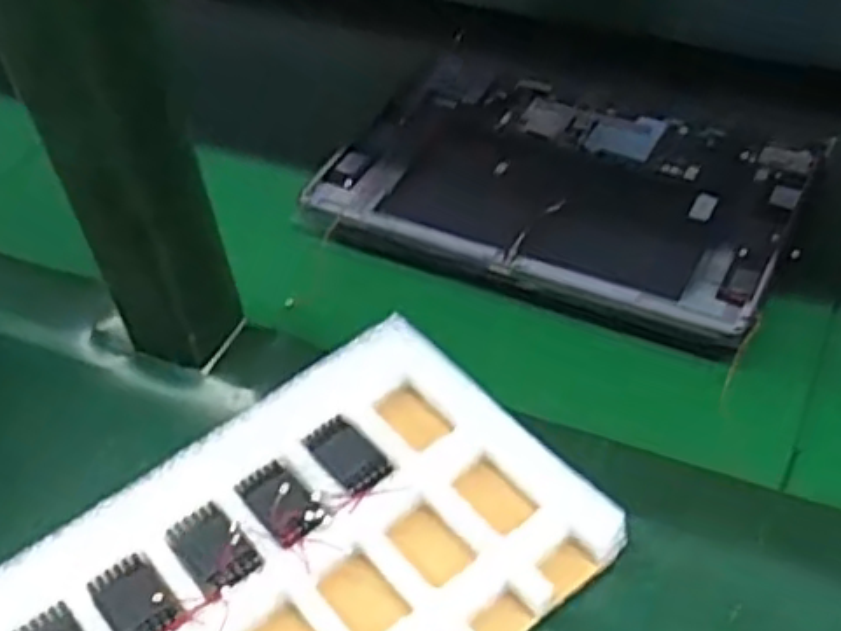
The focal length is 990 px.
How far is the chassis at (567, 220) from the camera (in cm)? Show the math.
Endpoints: (326, 159), (767, 294)
Real size ≈ 25.4 cm
Size in pixels = √((767 - 326)² + (294 - 159)²) = 461 px
Depth = focal length × real size / size in pixels = 990 × 25.4 / 461 = 54.5 cm
